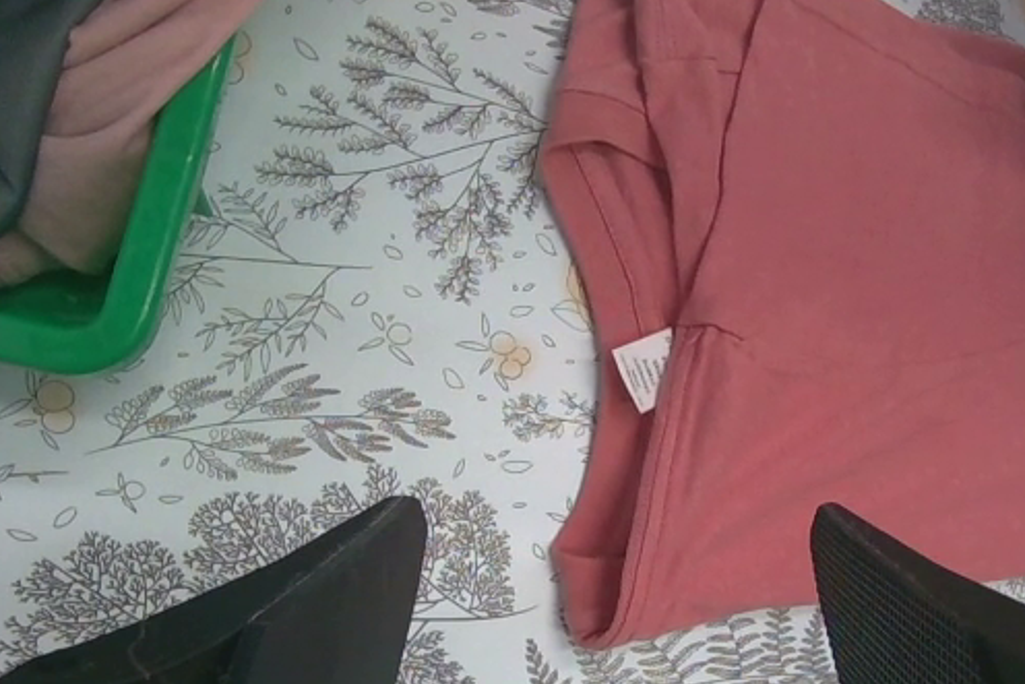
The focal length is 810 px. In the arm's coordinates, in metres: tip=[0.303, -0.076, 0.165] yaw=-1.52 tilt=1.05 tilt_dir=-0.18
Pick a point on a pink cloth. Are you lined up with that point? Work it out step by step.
Pink cloth: pixel (995, 327)
Going straight down, the gripper lands at: (461, 524)
Offset right in the picture ≈ 0.242 m
Offset up in the picture ≈ 0.092 m
Picture right, in the arm's axes = (cos(yaw), sin(yaw)) = (cos(-1.52), sin(-1.52)) = (0.051, -0.999)
Picture up, in the arm's axes = (-sin(yaw), cos(yaw)) = (0.999, 0.051)
Move = offset right × picture right + offset up × picture up = 0.242 × (0.051, -0.999) + 0.092 × (0.999, 0.051) = (0.104, -0.237) m
New position = tip + move = (0.303, -0.076) + (0.104, -0.237) = (0.407, -0.313) m
Length of the move = √(0.104² + (-0.237)²) = 0.259 m
Lined up (within 0.02 m)? 0.259 ≥ 0.02, so no
